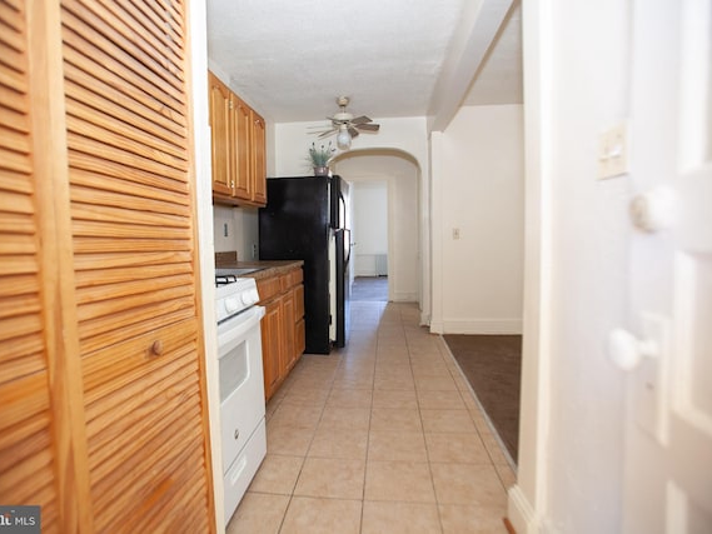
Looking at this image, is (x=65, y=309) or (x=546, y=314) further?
(x=546, y=314)

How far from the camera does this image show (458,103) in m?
2.87

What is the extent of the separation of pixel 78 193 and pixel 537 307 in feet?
3.89

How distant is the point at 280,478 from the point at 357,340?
2171 mm

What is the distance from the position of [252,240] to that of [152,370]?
280 cm

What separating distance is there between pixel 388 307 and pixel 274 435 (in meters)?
3.80

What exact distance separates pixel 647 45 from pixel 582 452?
92cm

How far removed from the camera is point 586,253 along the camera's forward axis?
2.92ft

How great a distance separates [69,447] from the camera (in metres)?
0.56

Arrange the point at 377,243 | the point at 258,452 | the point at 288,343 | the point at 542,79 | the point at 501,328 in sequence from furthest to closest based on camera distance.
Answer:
the point at 377,243
the point at 501,328
the point at 288,343
the point at 258,452
the point at 542,79

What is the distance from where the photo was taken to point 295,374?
276 cm

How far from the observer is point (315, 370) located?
283 centimetres

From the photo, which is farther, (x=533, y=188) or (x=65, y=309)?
(x=533, y=188)

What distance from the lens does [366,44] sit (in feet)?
7.84

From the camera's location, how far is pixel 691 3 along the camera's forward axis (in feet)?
1.60

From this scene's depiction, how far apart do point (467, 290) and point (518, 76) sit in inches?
82.7

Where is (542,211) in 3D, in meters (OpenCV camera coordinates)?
(0.57, -0.17, 1.05)

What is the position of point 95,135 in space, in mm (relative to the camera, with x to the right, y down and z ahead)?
(-481, -242, 634)

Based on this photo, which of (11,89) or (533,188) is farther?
(533,188)

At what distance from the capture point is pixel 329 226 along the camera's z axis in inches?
124

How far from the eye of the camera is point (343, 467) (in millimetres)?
1604

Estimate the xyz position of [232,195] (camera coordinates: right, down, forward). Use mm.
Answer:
(-846, -487, 2350)

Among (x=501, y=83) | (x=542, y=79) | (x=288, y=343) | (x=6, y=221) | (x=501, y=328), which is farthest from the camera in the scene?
(x=501, y=328)
